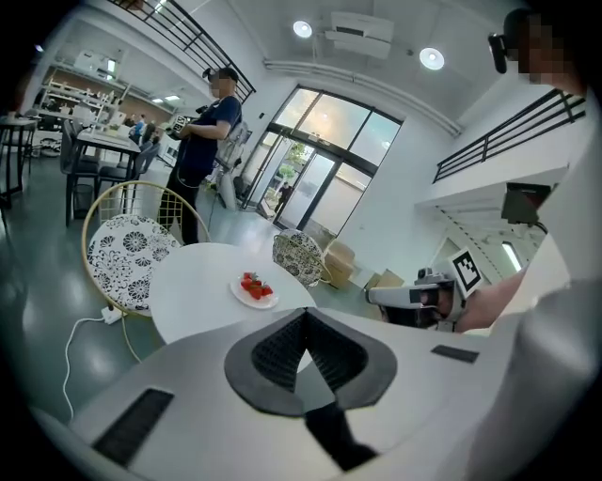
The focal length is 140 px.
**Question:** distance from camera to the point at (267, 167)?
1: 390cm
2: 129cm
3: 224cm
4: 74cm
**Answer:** 1

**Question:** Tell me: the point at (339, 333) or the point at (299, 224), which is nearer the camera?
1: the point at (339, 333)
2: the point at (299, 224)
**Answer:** 1

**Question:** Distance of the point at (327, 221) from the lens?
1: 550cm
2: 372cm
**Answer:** 2

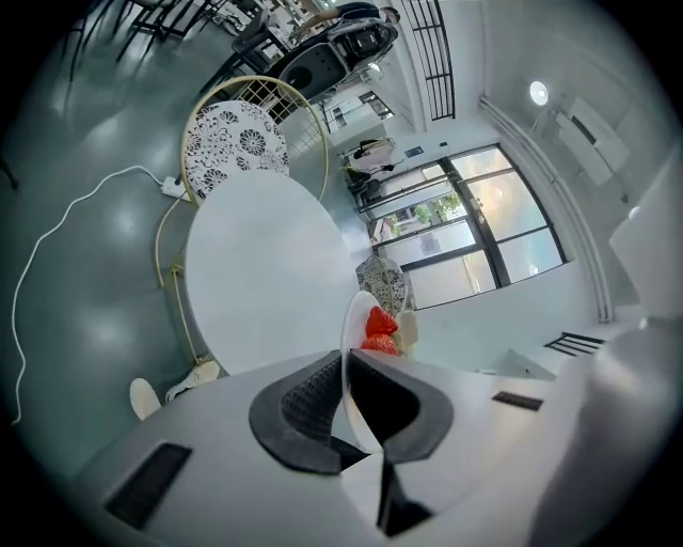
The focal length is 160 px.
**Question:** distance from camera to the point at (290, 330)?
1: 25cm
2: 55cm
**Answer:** 1

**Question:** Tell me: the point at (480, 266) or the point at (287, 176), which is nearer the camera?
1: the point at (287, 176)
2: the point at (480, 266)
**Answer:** 1

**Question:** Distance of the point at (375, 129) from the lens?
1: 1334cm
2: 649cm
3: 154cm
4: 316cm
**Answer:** 4

